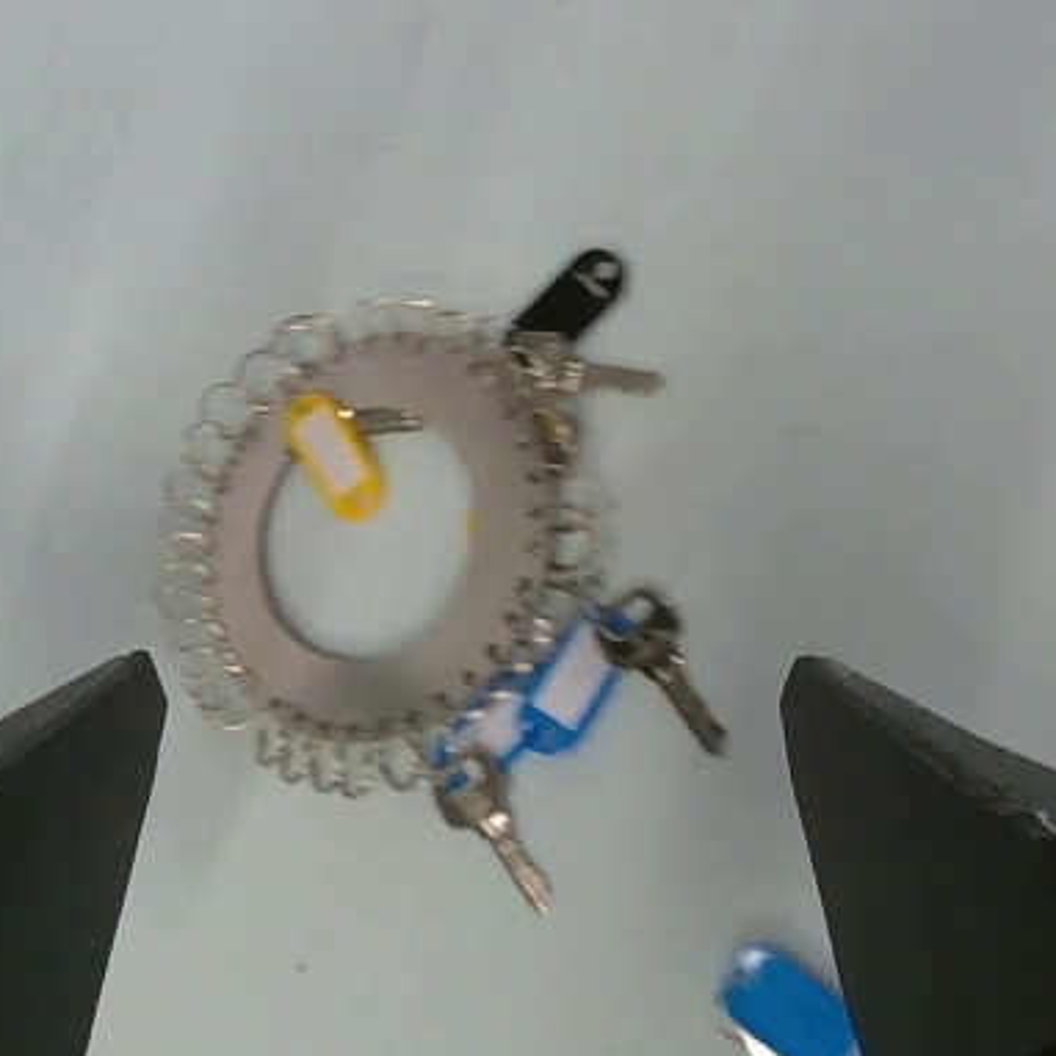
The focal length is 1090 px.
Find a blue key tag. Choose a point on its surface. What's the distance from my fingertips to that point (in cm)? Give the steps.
Where the fingertips would meet: at (471, 682), depth ≈ 14.9 cm
Blue key tag: at (568, 692), depth ≈ 33.2 cm
Ahead = object depth - fingertip depth = 33.2 - 14.9 = 18.3 cm
Right of the fingertips ≈ 2.8 cm
Down from the fingertips ≈ 2.4 cm
Distance = √(ahead² + right² + down²) = √(18.3² + 2.8² + 2.4²) = 18.7 cm
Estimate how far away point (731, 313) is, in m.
0.334
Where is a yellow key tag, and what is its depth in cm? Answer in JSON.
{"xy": [330, 443], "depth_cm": 38.2}
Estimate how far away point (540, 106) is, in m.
0.380
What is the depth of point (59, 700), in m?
0.127
